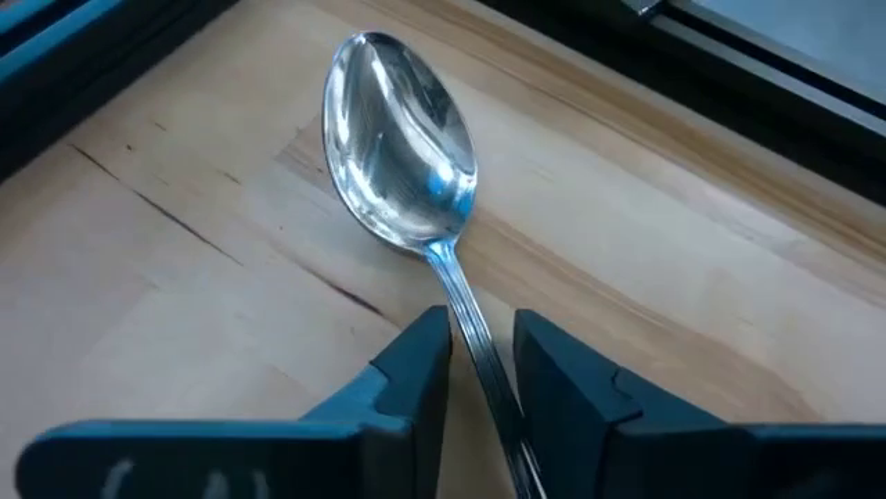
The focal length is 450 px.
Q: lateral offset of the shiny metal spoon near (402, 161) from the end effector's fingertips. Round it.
0.02 m to the left.
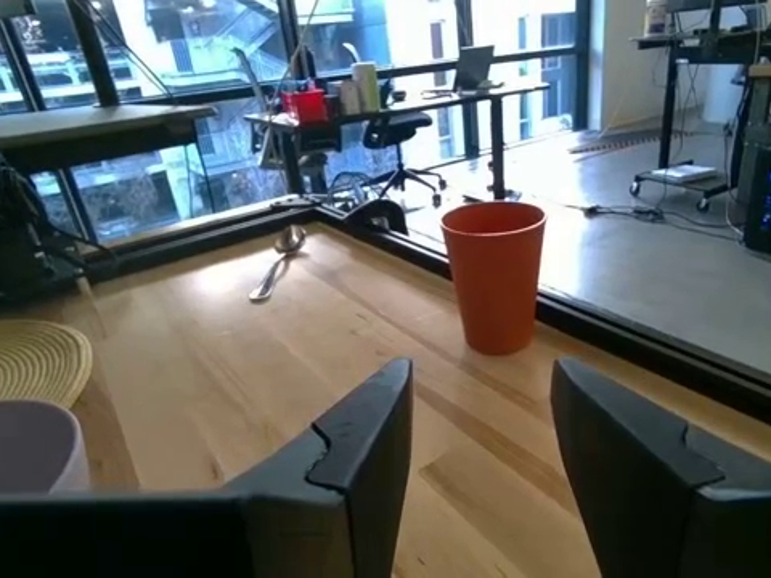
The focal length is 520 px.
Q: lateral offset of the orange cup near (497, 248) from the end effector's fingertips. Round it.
0.03 m to the right.
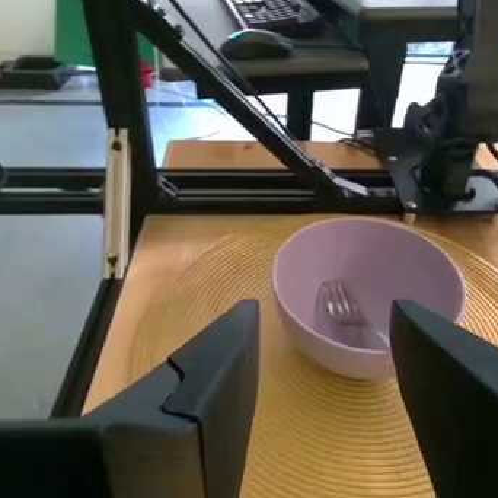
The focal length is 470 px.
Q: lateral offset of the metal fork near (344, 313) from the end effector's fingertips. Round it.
0.04 m to the right.
